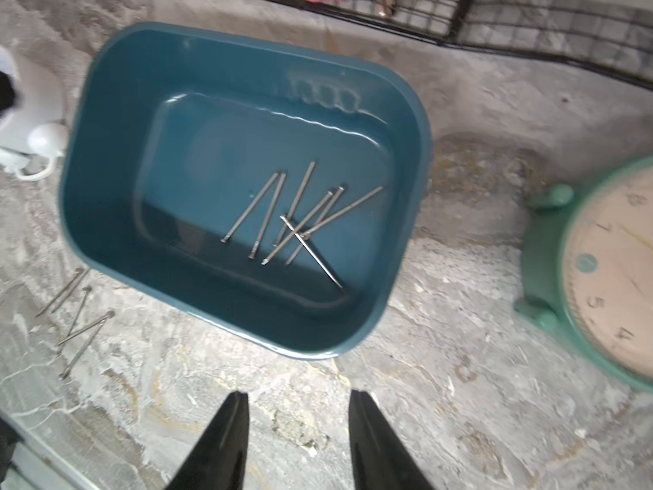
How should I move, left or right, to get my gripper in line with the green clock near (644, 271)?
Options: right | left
right
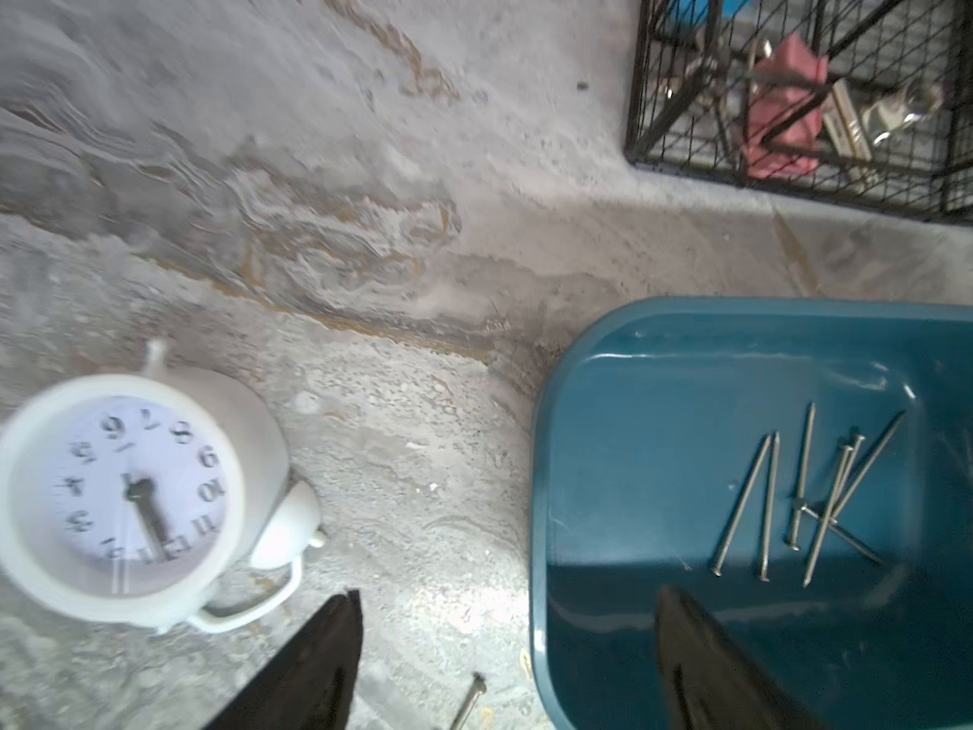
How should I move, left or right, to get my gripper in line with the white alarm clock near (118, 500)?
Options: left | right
left
